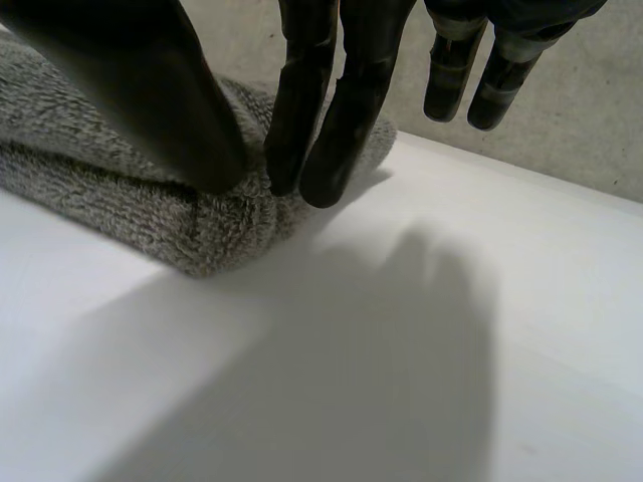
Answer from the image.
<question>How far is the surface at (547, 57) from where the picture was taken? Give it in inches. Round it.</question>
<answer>approx. 21 in</answer>
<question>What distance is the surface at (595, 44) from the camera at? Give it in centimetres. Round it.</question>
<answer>approx. 50 cm</answer>
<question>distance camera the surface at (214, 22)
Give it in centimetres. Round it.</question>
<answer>approx. 75 cm</answer>
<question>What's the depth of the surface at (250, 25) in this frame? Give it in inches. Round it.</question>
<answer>approx. 28 in</answer>
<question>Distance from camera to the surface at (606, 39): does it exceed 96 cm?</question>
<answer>nope</answer>
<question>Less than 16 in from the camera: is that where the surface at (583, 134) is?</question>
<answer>nope</answer>
